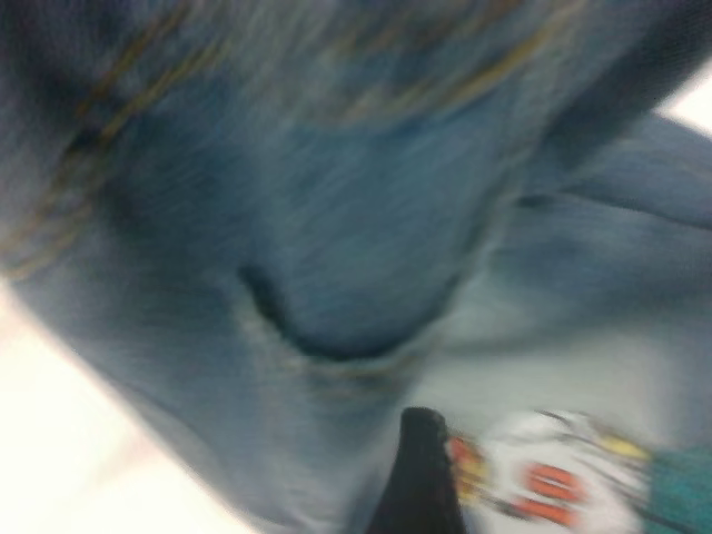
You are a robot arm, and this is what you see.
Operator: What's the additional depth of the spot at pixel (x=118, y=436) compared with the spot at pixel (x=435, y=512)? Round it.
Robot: 17cm
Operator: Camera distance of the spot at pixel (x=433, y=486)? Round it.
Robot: 10cm
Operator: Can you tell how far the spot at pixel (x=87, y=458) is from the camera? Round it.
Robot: 26cm
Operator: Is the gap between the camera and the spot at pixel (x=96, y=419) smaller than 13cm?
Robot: no
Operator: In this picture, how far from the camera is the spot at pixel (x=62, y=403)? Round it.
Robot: 26cm
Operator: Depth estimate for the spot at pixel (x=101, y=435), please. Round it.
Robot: 26cm
